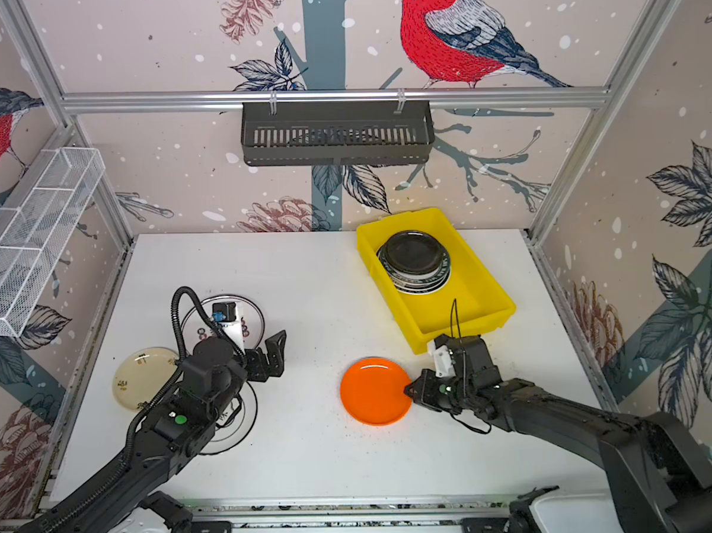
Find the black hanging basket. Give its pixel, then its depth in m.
(277, 132), 0.972 m
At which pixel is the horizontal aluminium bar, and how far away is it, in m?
(601, 100), 0.961 m
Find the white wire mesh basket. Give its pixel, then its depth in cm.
(9, 278), 74.3 cm
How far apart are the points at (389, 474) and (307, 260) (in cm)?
63.6
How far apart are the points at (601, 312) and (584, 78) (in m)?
0.53
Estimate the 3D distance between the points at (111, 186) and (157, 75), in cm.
36.1
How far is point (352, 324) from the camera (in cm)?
105.2
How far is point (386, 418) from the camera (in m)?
0.88
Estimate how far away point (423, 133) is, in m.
0.95
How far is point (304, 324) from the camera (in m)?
1.05
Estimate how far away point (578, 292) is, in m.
1.09
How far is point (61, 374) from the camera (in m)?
0.98
